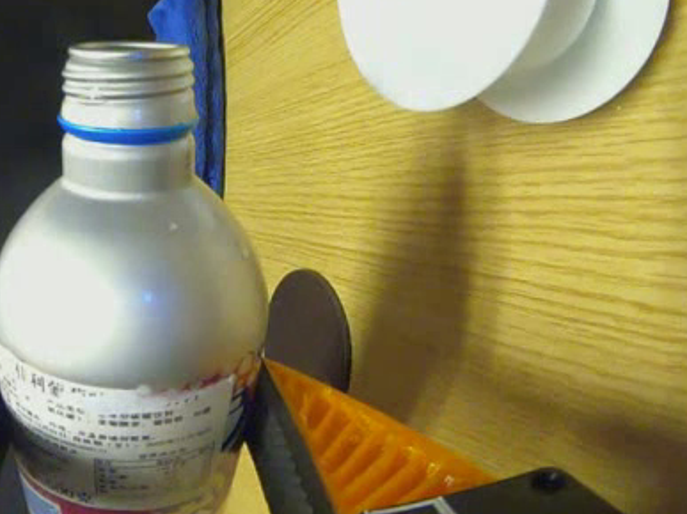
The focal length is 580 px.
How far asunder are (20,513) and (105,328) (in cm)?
58.8

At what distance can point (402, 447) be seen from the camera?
0.365ft

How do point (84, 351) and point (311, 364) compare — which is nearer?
point (84, 351)

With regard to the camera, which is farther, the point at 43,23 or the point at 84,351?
the point at 43,23

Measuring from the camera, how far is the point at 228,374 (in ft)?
0.347

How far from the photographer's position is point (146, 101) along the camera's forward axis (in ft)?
0.292

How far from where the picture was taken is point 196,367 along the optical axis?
9.8cm

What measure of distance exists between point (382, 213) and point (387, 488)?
0.481 ft

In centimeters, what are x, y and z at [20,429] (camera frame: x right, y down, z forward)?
(-6.3, 4.5, 10.2)

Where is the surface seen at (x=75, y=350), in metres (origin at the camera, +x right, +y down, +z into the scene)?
(-0.044, 0.020, 0.089)

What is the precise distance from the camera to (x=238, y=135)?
0.359 metres

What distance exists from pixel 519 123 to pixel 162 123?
0.368 ft

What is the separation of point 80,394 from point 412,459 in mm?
65

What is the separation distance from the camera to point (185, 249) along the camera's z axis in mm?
98

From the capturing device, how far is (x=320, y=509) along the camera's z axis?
0.091m

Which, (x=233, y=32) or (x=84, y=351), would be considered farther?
(x=233, y=32)

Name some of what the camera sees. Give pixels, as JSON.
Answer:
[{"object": "silver water bottle", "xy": [128, 303]}]

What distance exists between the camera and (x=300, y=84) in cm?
28.5
